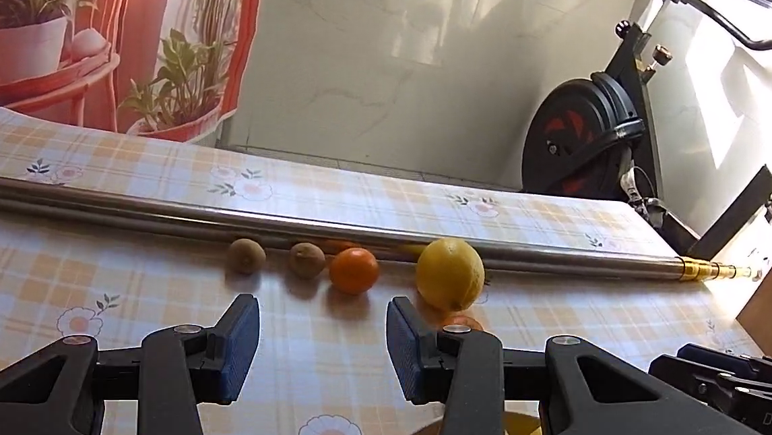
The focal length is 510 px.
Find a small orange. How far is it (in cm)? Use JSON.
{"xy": [354, 268], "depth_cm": 38.0}
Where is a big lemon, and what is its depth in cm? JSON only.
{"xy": [447, 268], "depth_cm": 37.6}
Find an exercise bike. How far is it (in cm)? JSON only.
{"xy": [589, 143], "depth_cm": 123.5}
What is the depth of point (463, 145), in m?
1.686
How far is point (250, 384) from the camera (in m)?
0.296
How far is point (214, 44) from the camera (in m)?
1.099
